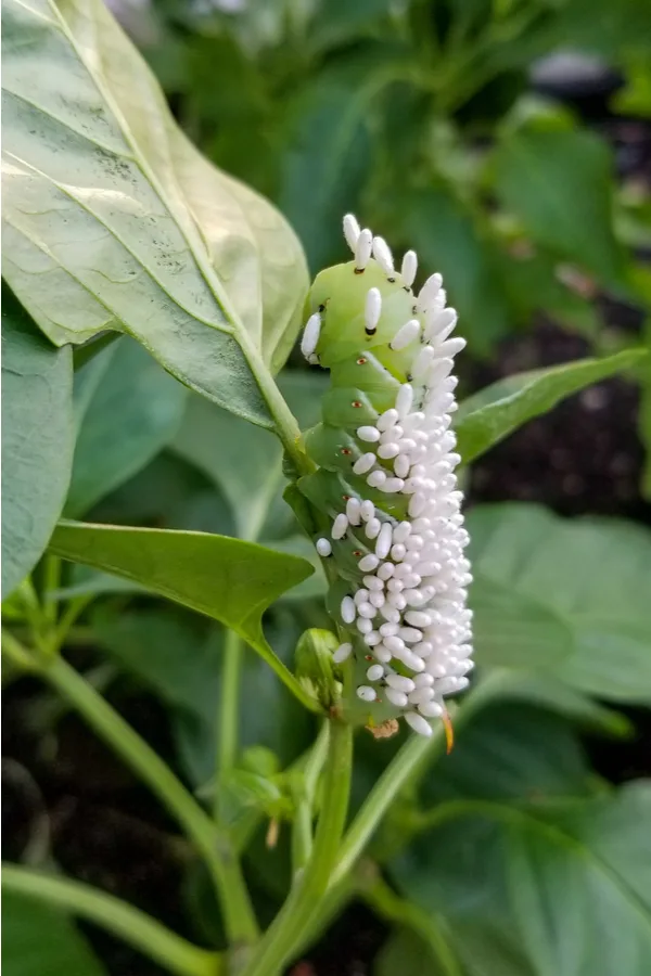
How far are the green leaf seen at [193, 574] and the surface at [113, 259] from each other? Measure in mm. 41 mm
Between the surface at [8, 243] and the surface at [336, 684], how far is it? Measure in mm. 70 mm
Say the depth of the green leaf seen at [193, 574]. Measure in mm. 179 mm
